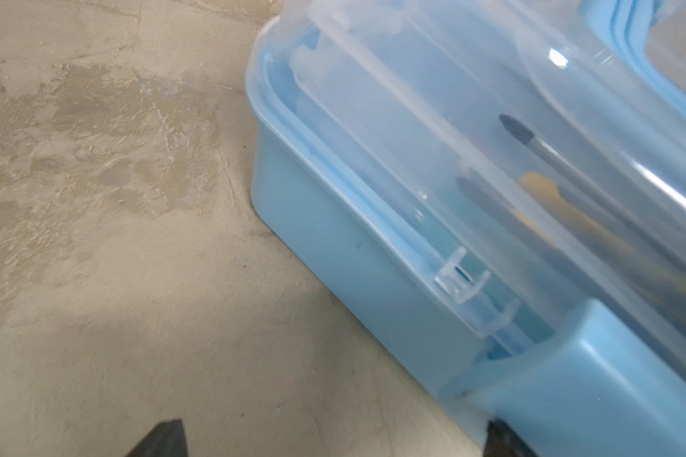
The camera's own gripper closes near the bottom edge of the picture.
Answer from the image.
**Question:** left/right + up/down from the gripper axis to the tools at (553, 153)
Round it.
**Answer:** Right: 0.05 meters / up: 0.06 meters.

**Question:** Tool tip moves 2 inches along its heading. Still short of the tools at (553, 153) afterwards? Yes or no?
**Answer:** No.

